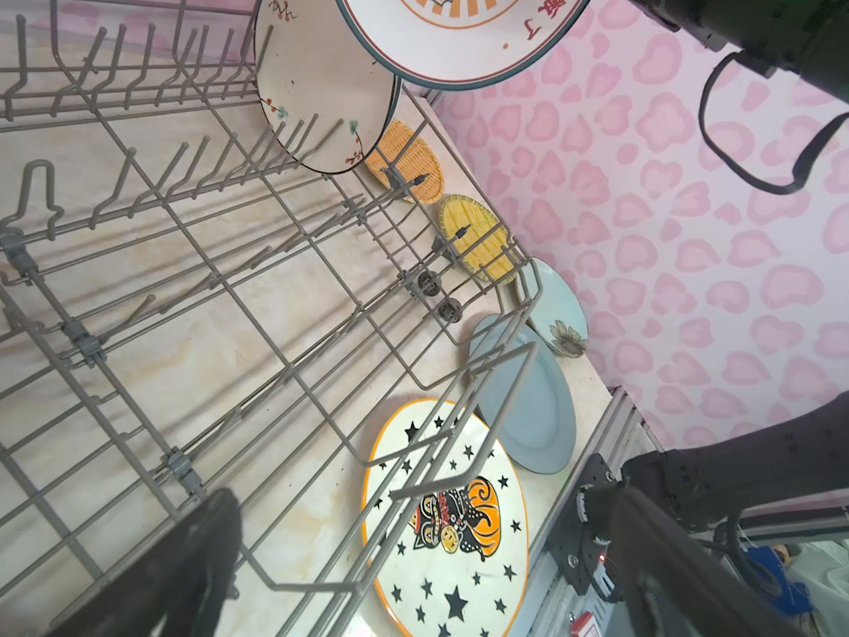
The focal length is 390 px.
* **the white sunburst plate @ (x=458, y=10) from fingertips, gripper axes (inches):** 1.2 right; 5.2 up; 10.9 forward
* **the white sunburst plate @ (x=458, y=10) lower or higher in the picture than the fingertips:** higher
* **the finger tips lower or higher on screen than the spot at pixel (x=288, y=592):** higher
